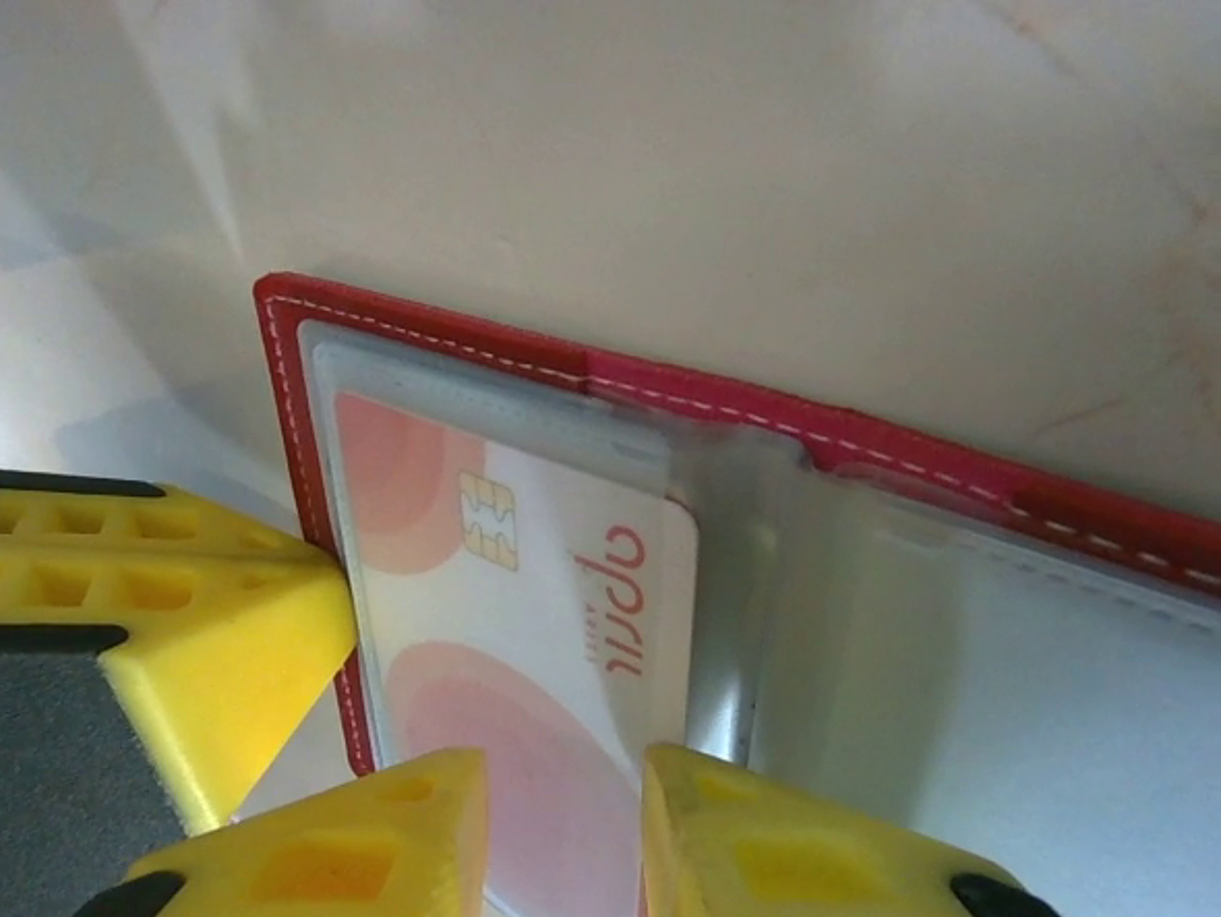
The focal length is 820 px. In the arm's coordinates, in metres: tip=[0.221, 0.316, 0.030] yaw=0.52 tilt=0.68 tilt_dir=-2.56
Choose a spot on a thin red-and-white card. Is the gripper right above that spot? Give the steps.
Thin red-and-white card: pixel (518, 684)
Going straight down, the gripper lands at: (602, 752)
Error right in the image ≈ -0.013 m
Error up in the image ≈ 0.003 m
Image right, in the arm's axes = (cos(yaw), sin(yaw)) = (cos(0.52), sin(0.52)) = (0.868, 0.497)
Image up, in the arm's axes = (-sin(yaw), cos(yaw)) = (-0.497, 0.868)
Move = error right × image right + error up × image up = -0.013 × (0.868, 0.497) + 0.003 × (-0.497, 0.868) = (-0.013, -0.004) m
Goal = tip + move = (0.221, 0.316) + (-0.013, -0.004) = (0.208, 0.312) m
Distance to move = √((-0.013)² + (-0.004)²) = 0.014 m
Lined up (within 0.02 m)? 0.014 < 0.02, so yes
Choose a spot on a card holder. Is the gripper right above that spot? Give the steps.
Card holder: pixel (888, 446)
Going straight down, the gripper lands at: (602, 752)
Error right in the image ≈ 0.024 m
Error up in the image ≈ 0.045 m
Image right, in the arm's axes = (cos(yaw), sin(yaw)) = (cos(0.52), sin(0.52)) = (0.868, 0.497)
Image up, in the arm's axes = (-sin(yaw), cos(yaw)) = (-0.497, 0.868)
Move = error right × image right + error up × image up = 0.024 × (0.868, 0.497) + 0.045 × (-0.497, 0.868) = (-0.002, 0.051) m
Goal = tip + move = (0.221, 0.316) + (-0.002, 0.051) = (0.219, 0.367) m
Distance to move = √((-0.002)² + 0.051²) = 0.051 m
Lined up (within 0.02 m)? 0.051 ≥ 0.02, so no
